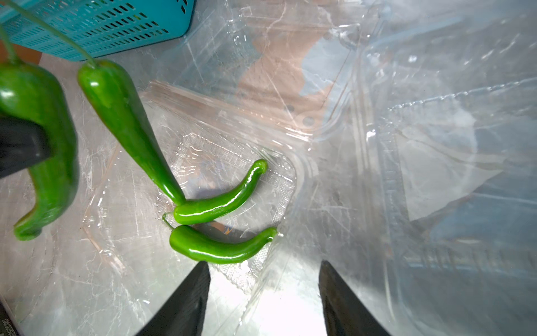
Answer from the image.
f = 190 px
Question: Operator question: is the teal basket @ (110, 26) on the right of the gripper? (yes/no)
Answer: No

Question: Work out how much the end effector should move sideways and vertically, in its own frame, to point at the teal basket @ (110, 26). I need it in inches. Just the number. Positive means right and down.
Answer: -7.4, -5.0

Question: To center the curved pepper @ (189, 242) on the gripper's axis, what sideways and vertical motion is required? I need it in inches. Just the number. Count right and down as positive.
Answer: -2.6, 1.8

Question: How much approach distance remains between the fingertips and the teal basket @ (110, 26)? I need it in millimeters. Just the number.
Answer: 211

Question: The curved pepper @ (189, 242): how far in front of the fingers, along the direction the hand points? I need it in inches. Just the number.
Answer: 2.3

